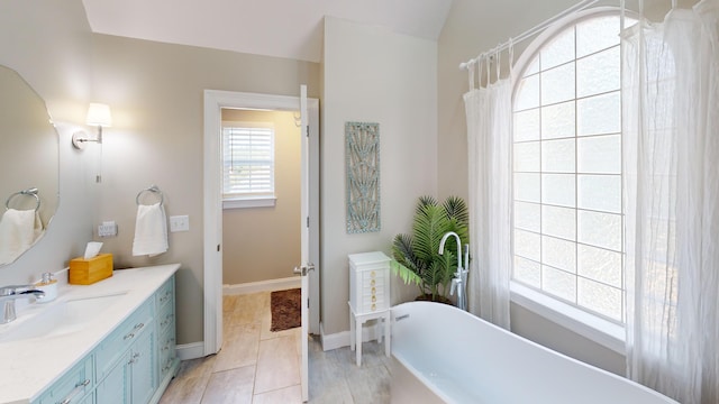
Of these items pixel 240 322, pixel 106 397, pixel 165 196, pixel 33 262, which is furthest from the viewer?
pixel 240 322

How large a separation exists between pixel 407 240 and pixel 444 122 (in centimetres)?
114

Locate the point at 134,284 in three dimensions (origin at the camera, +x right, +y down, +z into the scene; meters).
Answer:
(-1.45, 0.53, 1.76)

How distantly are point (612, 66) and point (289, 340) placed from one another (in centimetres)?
303

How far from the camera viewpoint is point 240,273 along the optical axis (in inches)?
139

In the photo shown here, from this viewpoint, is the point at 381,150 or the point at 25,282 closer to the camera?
the point at 25,282

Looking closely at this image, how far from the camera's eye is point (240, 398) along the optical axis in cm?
184

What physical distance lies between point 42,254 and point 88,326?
732mm

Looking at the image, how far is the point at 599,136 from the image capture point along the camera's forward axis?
4.92ft

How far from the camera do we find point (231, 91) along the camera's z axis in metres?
2.32

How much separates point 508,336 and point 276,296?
9.00 feet

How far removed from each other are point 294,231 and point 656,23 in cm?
353

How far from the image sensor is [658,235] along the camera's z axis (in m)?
1.09

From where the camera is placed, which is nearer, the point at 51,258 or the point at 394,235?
the point at 51,258

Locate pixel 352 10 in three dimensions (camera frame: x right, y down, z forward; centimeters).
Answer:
(-6, -162, 231)

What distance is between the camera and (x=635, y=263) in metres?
1.15

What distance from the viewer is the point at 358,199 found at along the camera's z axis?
8.02 feet

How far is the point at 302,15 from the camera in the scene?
2.26m

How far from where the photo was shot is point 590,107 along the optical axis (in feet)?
5.06

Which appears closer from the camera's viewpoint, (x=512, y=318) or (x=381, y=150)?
(x=512, y=318)

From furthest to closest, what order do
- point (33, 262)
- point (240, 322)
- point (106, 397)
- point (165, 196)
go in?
1. point (240, 322)
2. point (165, 196)
3. point (33, 262)
4. point (106, 397)

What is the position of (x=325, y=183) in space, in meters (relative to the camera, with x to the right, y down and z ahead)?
(-0.30, -0.16, 2.36)

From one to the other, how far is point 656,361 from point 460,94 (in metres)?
2.01
